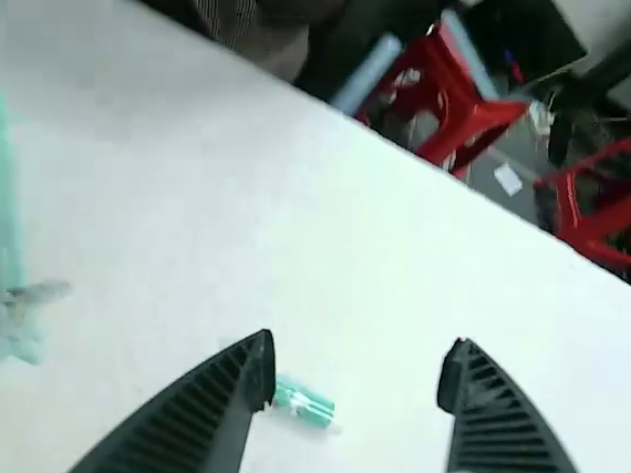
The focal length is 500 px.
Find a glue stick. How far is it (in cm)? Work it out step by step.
Location: (303, 404)
Edges: (296, 416), (309, 389)
Size in pixels = sqrt((309 - 296)^2 + (416 - 389)^2) = 30 px
Actual size: about 2.0 cm
Distance = focal length * actual size / size in pixels = 500 * 2.0 / 30 = 33.3 cm
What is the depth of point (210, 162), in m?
0.38
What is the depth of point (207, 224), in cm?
35.5
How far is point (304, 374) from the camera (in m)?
0.34
